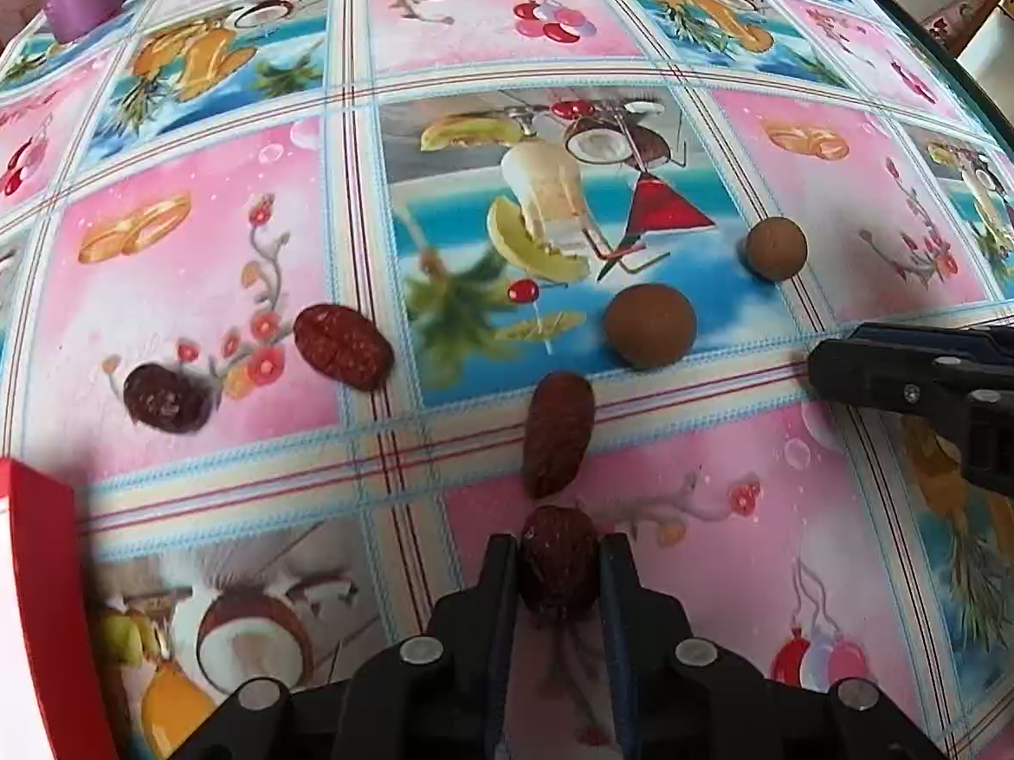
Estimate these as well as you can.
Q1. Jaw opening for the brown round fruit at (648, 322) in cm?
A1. 2.4

